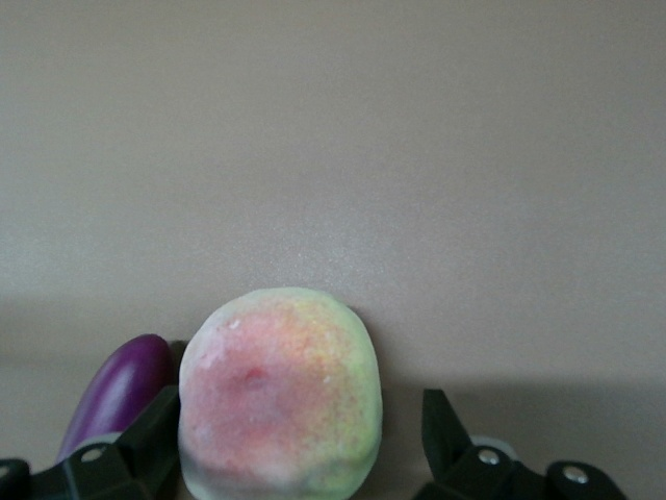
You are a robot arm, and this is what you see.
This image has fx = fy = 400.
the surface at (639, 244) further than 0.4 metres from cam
No
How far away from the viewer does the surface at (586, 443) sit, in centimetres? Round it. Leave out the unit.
16
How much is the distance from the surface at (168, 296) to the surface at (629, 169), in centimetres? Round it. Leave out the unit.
22
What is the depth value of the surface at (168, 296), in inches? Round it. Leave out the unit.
8
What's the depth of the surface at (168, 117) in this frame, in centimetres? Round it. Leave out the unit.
22
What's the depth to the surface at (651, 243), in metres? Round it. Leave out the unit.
0.17
